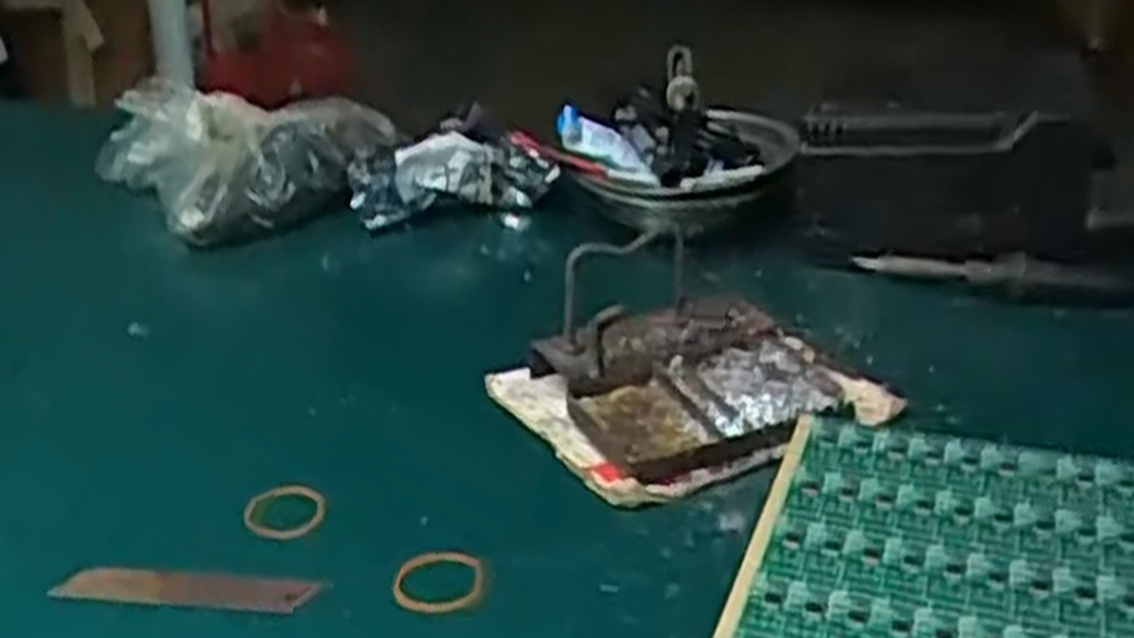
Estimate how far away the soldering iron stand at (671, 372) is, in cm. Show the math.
Opposite edges: (631, 241), (884, 425)
Real size ≈ 13.7 cm
Size in the image = √((884 - 631)² + (425 - 241)²) = 313 px
Focal length ≈ 1210 px
Depth = focal length × real size / size in the image = 1210 × 13.7 / 313 = 53.0 cm
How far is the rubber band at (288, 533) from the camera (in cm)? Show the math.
Opposite edges: (242, 511), (327, 511)
Real size ≈ 3.4 cm
Size in the image = 327 - 242 = 85 px
Depth = focal length × real size / size in the image = 1210 × 3.4 / 85 = 48.4 cm
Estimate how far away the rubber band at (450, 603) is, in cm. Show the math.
Opposite edges: (392, 585), (487, 581)
Real size ≈ 3.5 cm
Size in the image = √((487 - 392)² + (585 - 581)²) = 95 px
Depth = focal length × real size / size in the image = 1210 × 3.5 / 95 = 44.6 cm
